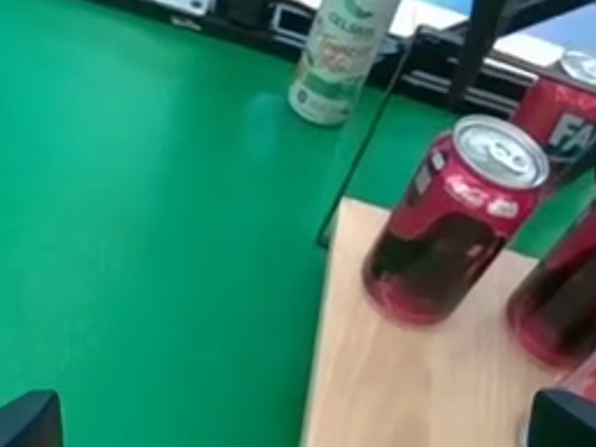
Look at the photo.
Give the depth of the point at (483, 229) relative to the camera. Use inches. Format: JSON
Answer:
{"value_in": 16.4}
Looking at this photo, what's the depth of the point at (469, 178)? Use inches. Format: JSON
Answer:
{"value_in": 15.9}
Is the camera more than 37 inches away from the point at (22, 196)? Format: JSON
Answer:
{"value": false}
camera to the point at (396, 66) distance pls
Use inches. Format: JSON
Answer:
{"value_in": 29.6}
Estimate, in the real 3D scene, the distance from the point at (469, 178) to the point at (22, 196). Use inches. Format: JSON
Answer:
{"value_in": 11.9}
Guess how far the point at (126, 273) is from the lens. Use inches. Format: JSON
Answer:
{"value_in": 19.6}
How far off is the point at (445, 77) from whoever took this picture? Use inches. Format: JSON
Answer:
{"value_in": 30.1}
